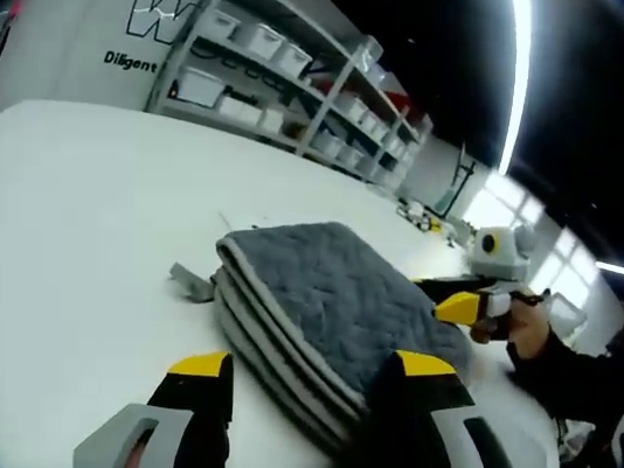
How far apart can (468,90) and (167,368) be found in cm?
426.4

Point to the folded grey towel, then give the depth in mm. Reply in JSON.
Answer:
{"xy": [321, 311], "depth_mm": 135}

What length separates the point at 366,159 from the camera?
149.11 inches

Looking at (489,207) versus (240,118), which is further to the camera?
(489,207)

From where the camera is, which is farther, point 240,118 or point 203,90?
point 240,118

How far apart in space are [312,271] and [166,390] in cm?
11.4

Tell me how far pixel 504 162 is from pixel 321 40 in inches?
168.15

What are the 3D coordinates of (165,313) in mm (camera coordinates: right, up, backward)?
(-87, -46, -123)

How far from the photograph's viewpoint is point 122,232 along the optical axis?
15.3 cm

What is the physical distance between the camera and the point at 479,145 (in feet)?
14.128

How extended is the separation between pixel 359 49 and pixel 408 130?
2056mm

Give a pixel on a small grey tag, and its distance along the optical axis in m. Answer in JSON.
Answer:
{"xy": [189, 281], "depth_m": 0.147}

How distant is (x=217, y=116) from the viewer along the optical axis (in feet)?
5.934

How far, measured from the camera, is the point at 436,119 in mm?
4589

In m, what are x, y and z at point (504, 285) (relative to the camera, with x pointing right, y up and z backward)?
(0.217, -0.055, -0.213)

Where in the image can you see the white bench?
[59, 235]

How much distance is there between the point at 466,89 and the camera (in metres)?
2.747

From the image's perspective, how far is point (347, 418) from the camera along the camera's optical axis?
0.089 metres

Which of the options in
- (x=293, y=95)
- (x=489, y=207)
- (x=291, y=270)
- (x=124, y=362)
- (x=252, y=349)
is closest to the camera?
(x=124, y=362)

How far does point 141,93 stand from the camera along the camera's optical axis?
1.540 metres
